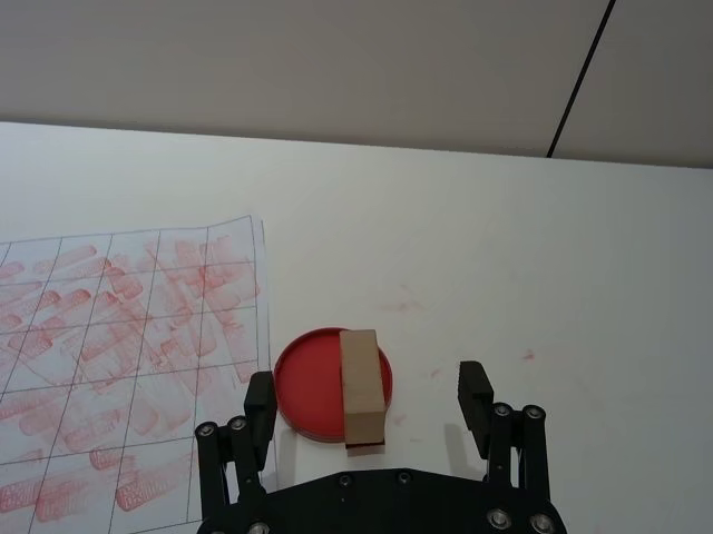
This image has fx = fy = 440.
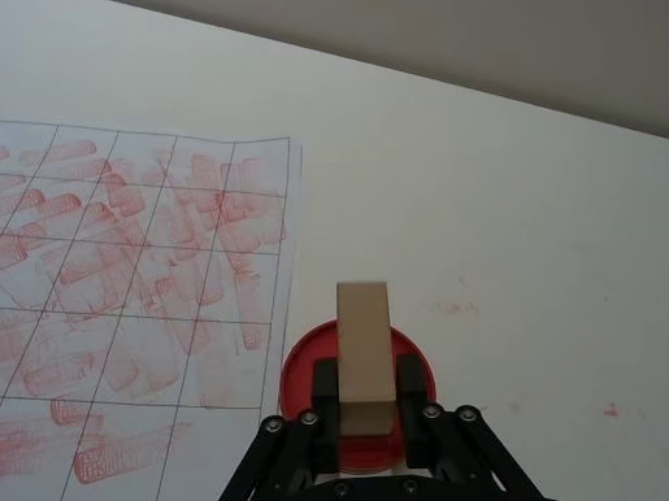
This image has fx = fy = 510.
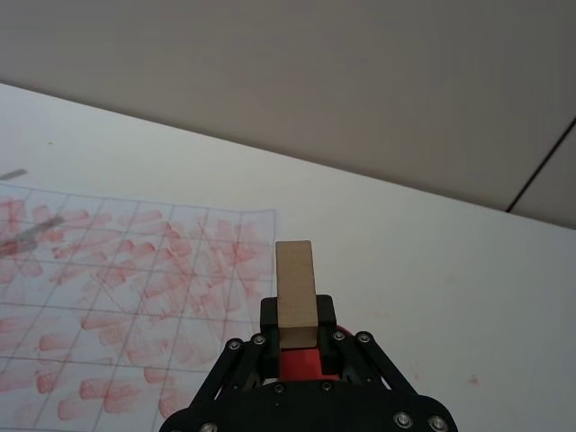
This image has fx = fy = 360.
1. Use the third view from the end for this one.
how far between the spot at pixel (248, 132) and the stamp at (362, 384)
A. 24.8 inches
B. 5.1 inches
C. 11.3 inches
C. 11.3 inches
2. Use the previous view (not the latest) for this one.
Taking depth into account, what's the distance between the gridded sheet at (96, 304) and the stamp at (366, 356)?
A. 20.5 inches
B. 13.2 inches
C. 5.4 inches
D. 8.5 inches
C. 5.4 inches
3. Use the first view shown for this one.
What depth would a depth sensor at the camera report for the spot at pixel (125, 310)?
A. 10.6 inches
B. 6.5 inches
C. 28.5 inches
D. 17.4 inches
A. 10.6 inches
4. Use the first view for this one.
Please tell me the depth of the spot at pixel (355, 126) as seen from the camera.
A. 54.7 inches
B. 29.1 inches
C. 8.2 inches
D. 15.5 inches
D. 15.5 inches
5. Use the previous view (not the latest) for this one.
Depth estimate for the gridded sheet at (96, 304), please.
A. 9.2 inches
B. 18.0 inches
A. 9.2 inches
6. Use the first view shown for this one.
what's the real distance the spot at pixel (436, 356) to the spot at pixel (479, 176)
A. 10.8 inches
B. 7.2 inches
B. 7.2 inches
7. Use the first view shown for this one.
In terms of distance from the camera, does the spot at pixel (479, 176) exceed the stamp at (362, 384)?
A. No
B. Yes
B. Yes
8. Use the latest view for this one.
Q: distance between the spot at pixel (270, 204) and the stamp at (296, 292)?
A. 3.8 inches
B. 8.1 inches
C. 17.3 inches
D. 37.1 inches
B. 8.1 inches
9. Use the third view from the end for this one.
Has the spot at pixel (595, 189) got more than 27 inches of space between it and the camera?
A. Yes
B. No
B. No
